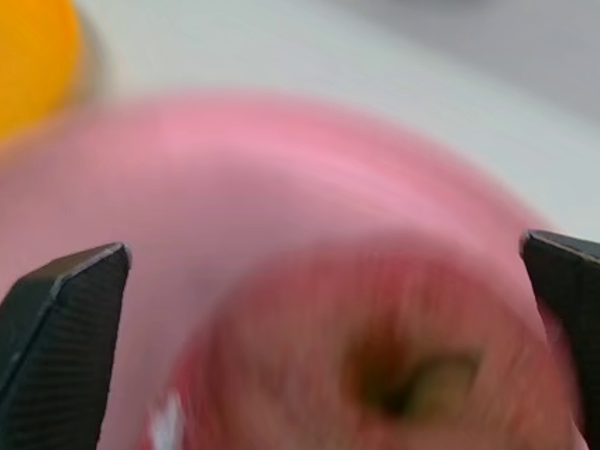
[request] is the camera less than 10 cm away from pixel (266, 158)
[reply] No.
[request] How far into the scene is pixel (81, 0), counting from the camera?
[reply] Around 25.0 cm.
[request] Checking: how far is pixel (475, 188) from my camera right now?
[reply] Around 19.1 cm.
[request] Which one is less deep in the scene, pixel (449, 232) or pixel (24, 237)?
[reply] Pixel (24, 237).
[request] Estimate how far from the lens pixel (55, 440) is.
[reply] Around 6.7 cm.
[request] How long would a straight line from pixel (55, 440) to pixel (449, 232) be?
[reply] Around 14.7 cm.
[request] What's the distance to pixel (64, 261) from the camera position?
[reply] Around 8.4 cm.
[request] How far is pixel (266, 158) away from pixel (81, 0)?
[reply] Around 13.2 cm.
